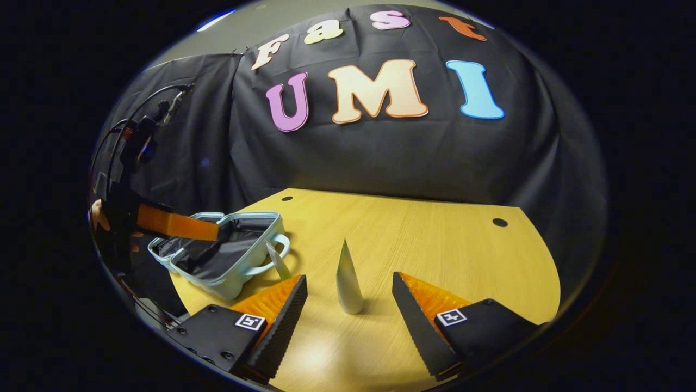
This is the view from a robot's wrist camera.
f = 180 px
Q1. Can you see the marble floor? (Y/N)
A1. N

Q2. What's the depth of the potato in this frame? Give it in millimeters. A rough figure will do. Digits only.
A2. No potato visible

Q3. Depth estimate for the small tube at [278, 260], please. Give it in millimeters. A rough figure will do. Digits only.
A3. 244

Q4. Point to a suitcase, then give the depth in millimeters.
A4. [228, 253], 382 millimeters

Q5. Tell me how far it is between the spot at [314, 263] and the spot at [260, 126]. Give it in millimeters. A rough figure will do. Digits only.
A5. 874

